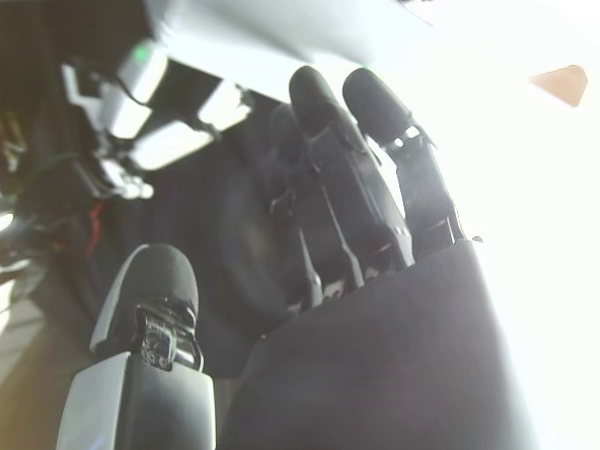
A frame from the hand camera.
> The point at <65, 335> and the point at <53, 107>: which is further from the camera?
That would be the point at <65, 335>.
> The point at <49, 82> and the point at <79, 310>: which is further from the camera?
That would be the point at <79, 310>.
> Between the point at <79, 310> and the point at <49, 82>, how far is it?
About 55.7 centimetres.
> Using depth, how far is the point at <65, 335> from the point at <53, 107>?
That's roughly 58.8 centimetres.
